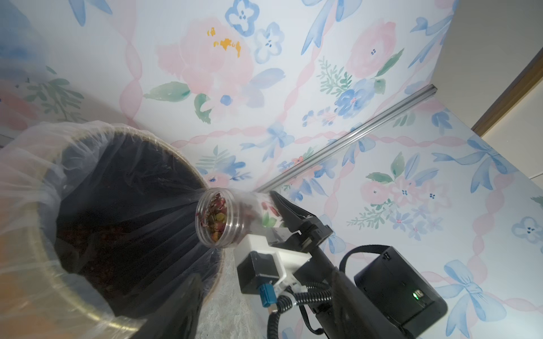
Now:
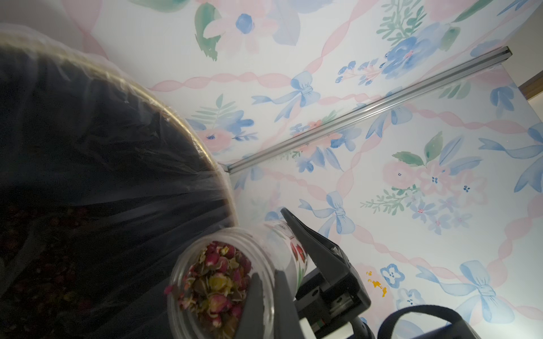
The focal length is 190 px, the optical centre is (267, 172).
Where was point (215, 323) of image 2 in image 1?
moved
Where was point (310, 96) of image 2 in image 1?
[286, 138]
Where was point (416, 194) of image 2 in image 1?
[391, 207]
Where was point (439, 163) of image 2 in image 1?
[405, 177]
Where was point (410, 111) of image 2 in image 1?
[373, 140]
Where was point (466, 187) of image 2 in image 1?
[431, 195]
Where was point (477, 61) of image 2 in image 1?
[413, 96]
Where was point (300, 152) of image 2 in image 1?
[290, 185]
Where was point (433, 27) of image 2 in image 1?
[362, 82]
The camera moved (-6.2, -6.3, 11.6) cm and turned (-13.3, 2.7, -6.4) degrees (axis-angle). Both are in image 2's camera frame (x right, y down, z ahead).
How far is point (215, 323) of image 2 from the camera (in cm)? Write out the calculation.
In image 1: it moved, so can't triangulate
Estimated depth ≈ 9.8 cm
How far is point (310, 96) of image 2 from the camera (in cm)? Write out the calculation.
In image 1: (286, 138)
Lens distortion: small
With the camera's turn undone = (286, 138) rotated by (13.3, -2.7, 6.4) degrees = (284, 92)
Parallax in x = 284 - 310 = -26 px
Pixels from centre = 284 - 267 = 17 px
Depth = (focal length · move right - pixels from centre · move ahead) / parallax = (190 · (-6.2) - 17 · 11.6) / (-26) = (-1178 - 197.2) / (-26) = -1375.2 / (-26) = 52.9 cm
